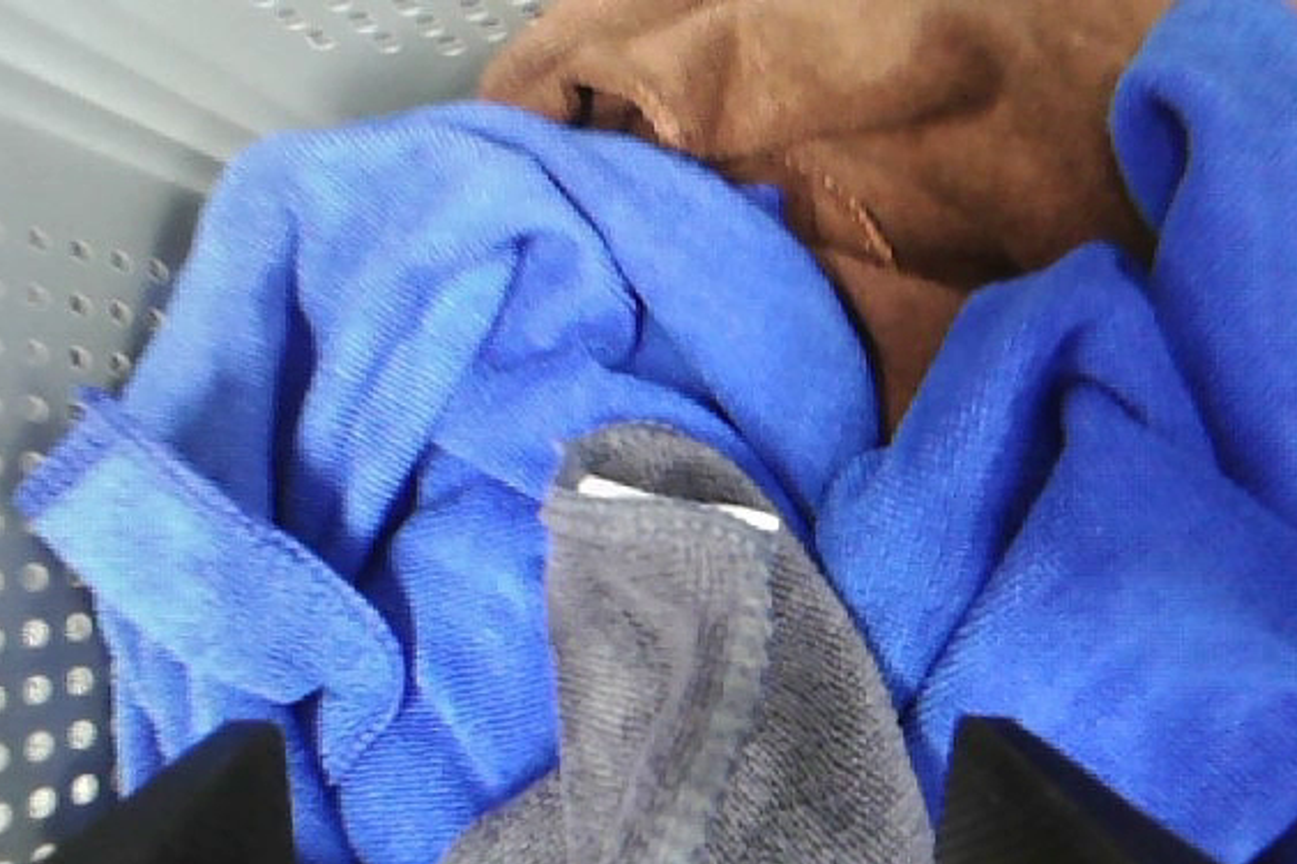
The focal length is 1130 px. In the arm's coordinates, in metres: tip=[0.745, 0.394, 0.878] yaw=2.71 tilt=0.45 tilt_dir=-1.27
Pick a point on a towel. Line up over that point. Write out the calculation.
Towel: pixel (687, 786)
Where the gripper would land: (648, 767)
Error right in the image ≈ 0.005 m
Error up in the image ≈ -0.002 m
Image right, in the arm's axes = (cos(yaw), sin(yaw)) = (cos(2.71), sin(2.71)) = (-0.908, 0.418)
Image up, in the arm's axes = (-sin(yaw), cos(yaw)) = (-0.418, -0.908)
Move = error right × image right + error up × image up = 0.005 × (-0.908, 0.418) + (-0.002) × (-0.418, -0.908) = (-0.004, 0.004) m
Target = tip + move = (0.745, 0.394) + (-0.004, 0.004) = (0.741, 0.398) m
Length of the move = √((-0.004)² + 0.004²) = 0.006 m
Already lined up (within 0.02 m)? 0.006 < 0.02, so yes
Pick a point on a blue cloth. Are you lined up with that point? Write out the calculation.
Blue cloth: pixel (413, 349)
Where the gripper would land: (648, 767)
Error right in the image ≈ -0.060 m
Error up in the image ≈ 0.056 m
Image right, in the arm's axes = (cos(yaw), sin(yaw)) = (cos(2.71), sin(2.71)) = (-0.908, 0.418)
Image up, in the arm's axes = (-sin(yaw), cos(yaw)) = (-0.418, -0.908)
Move = error right × image right + error up × image up = -0.060 × (-0.908, 0.418) + 0.056 × (-0.418, -0.908) = (0.031, -0.076) m
Target = tip + move = (0.745, 0.394) + (0.031, -0.076) = (0.776, 0.318) m
Length of the move = √(0.031² + (-0.076)²) = 0.082 m
Lined up (within 0.02 m)? 0.082 ≥ 0.02, so no
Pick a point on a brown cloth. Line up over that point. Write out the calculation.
Brown cloth: pixel (894, 118)
Where the gripper would land: (648, 767)
Error right in the image ≈ 0.020 m
Error up in the image ≈ 0.102 m
Image right, in the arm's axes = (cos(yaw), sin(yaw)) = (cos(2.71), sin(2.71)) = (-0.908, 0.418)
Image up, in the arm's axes = (-sin(yaw), cos(yaw)) = (-0.418, -0.908)
Move = error right × image right + error up × image up = 0.020 × (-0.908, 0.418) + 0.102 × (-0.418, -0.908) = (-0.061, -0.084) m
Target = tip + move = (0.745, 0.394) + (-0.061, -0.084) = (0.684, 0.310) m
Length of the move = √((-0.061)² + (-0.084)²) = 0.104 m
Already lined up (within 0.02 m)? 0.104 ≥ 0.02, so no
